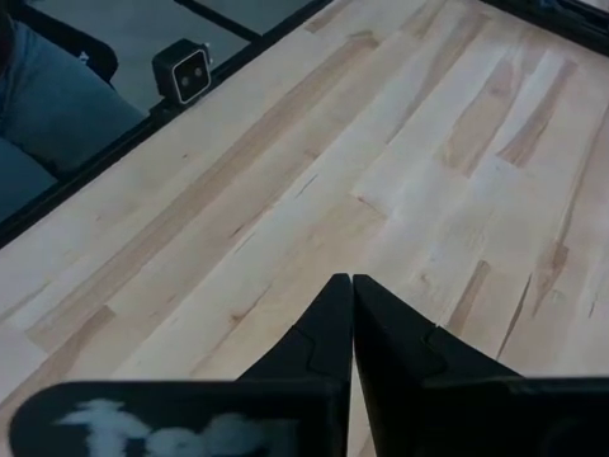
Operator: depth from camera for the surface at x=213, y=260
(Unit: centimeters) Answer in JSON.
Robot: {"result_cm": 33.4}
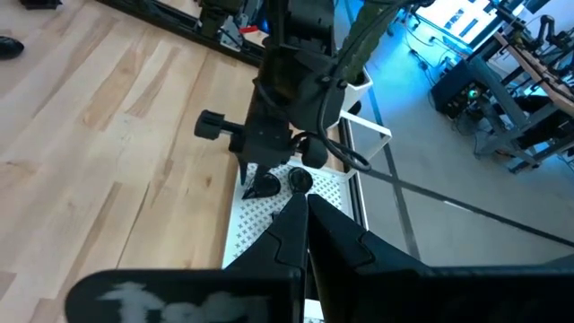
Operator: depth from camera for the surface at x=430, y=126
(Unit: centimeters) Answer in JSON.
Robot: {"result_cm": 311.9}
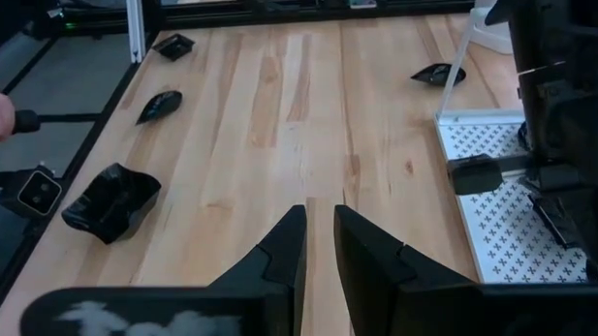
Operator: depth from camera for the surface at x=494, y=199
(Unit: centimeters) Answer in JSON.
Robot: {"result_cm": 35.2}
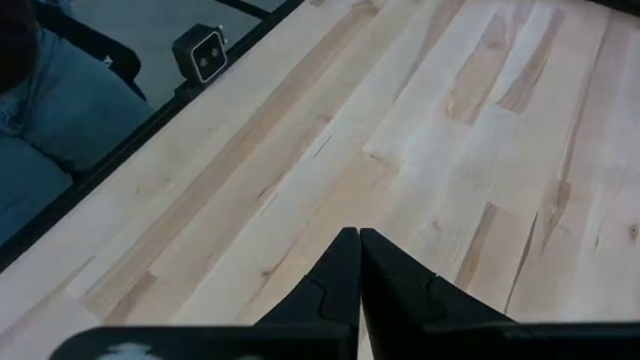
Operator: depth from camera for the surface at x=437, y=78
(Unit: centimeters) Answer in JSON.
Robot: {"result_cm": 44.5}
